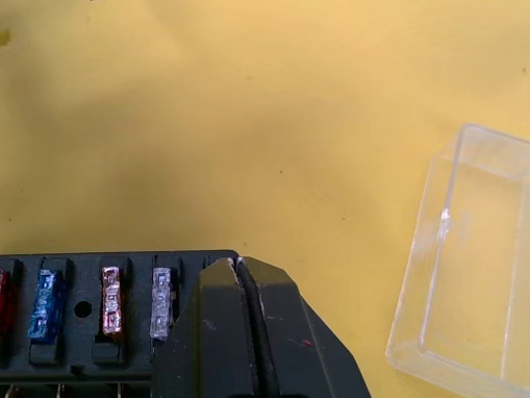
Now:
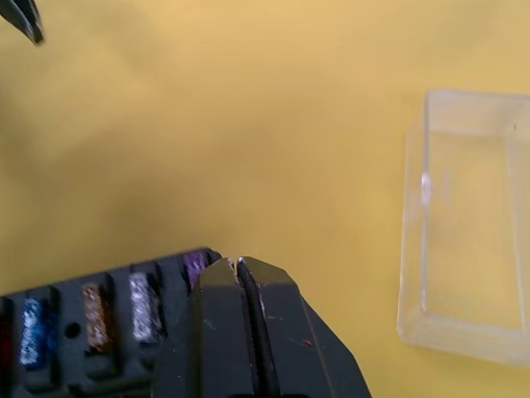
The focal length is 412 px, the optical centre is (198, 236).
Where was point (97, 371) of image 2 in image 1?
[105, 358]
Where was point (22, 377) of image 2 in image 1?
[26, 349]
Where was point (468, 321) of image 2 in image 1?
[456, 359]
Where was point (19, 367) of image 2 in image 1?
[24, 337]
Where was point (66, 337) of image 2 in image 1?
[75, 314]
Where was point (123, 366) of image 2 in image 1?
[131, 357]
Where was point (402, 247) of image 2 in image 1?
[408, 275]
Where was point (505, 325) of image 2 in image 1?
[489, 369]
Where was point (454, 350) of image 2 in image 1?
[438, 383]
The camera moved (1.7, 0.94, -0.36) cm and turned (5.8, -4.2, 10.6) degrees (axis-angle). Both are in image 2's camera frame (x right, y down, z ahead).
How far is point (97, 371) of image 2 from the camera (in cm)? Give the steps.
In image 1: (105, 358)
Lens distortion: small
Corrected for the turn = (105, 358) rotated by (-5.8, 4.2, -10.6) degrees = (162, 416)
Parallax in x = 162 - 97 = 65 px
Pixels from centre = 162 - 198 = -36 px
Depth = (focal length × move right - pixels from centre × move ahead) / parallax = (412 × 1.7 - (-36) × (-0.36)) / 65 = (700.4 - 12.96) / 65 = 687.44 / 65 = 10.6 cm
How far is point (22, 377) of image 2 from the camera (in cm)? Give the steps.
In image 1: (26, 349)
Lens distortion: small
Corrected for the turn = (26, 349) rotated by (-5.8, 4.2, -10.6) degrees = (82, 419)
Parallax in x = 82 - 22 = 60 px
Pixels from centre = 82 - 198 = -116 px
Depth = (focal length × move right - pixels from centre × move ahead) / parallax = (412 × 1.7 - (-116) × (-0.36)) / 60 = (700.4 - 41.76) / 60 = 658.64 / 60 = 11.0 cm
